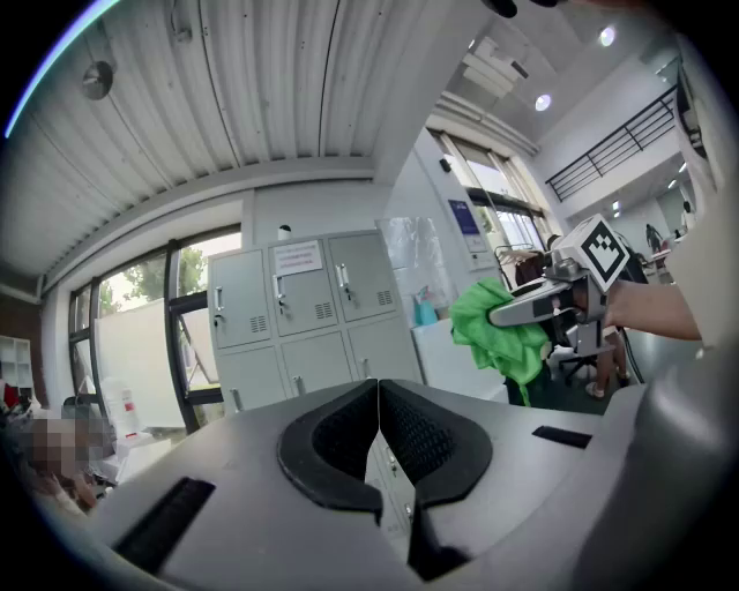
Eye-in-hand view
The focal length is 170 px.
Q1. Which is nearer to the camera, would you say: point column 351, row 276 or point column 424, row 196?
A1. Point column 351, row 276, I think.

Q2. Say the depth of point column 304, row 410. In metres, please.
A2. 0.07 meters.

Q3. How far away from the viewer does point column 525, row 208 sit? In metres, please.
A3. 2.92 meters or so.

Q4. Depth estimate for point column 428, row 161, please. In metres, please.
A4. 1.87 meters or so.

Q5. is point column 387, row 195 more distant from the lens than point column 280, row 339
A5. yes

